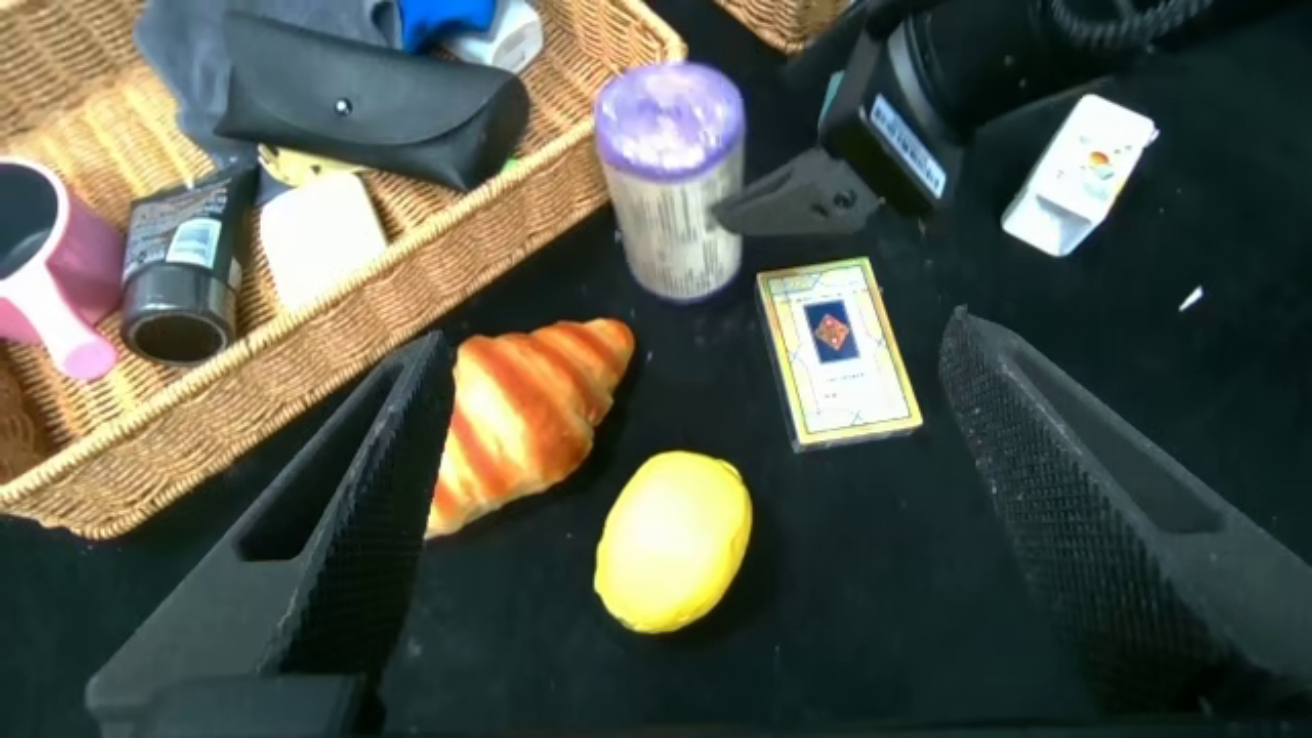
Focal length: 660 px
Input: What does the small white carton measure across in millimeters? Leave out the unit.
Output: 45
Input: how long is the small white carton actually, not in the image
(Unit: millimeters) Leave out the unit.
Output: 89
